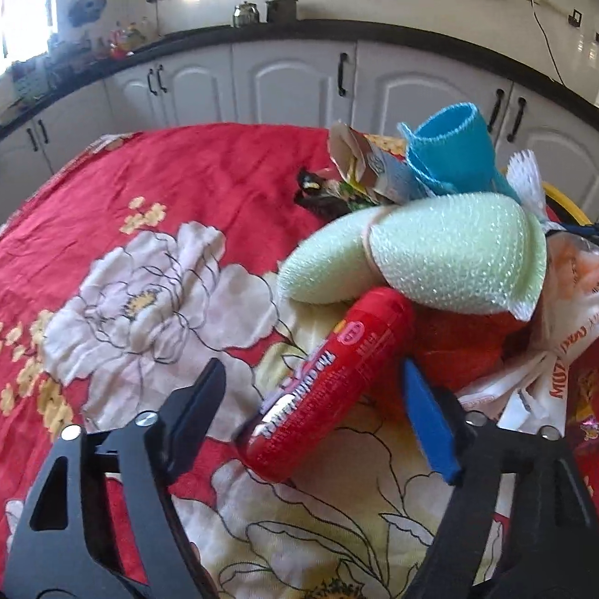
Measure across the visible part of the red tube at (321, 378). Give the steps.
Real size: about 2.4 cm
Opposite edges: (305, 363), (353, 406)
Size in pixels = sqrt((353 - 305)^2 + (406 - 363)^2) = 64 px
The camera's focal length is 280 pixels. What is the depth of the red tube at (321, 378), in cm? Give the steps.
Distance = focal length * real size / size in pixels = 280 * 2.4 / 64 = 10.5 cm
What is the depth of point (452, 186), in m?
0.13
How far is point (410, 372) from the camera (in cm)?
10.1
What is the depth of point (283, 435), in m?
0.09
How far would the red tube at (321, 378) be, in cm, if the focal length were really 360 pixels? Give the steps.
Distance = focal length * real size / size in pixels = 360 * 2.4 / 64 = 13.5 cm
